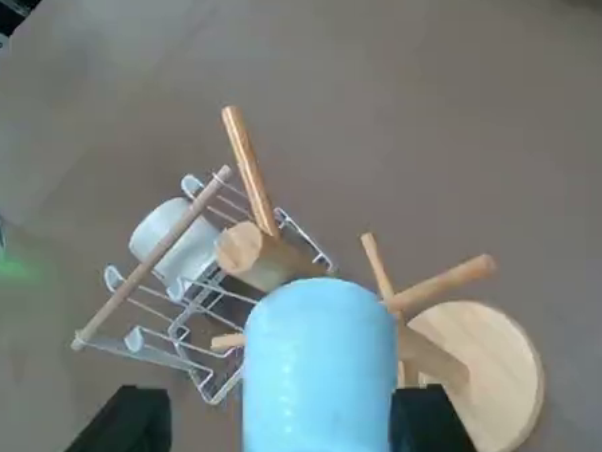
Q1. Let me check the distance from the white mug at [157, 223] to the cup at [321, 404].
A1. 433 millimetres.

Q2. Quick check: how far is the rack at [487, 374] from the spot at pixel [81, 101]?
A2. 1041 millimetres.

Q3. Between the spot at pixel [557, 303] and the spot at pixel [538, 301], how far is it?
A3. 17 millimetres.

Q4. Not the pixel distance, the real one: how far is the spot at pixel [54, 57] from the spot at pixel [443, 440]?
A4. 1483 millimetres.

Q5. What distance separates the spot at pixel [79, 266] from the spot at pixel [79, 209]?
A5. 129 millimetres.

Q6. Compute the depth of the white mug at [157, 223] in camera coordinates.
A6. 565 millimetres.

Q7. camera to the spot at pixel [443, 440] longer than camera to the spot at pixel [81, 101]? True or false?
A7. False.

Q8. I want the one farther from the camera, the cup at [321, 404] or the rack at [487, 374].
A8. The rack.

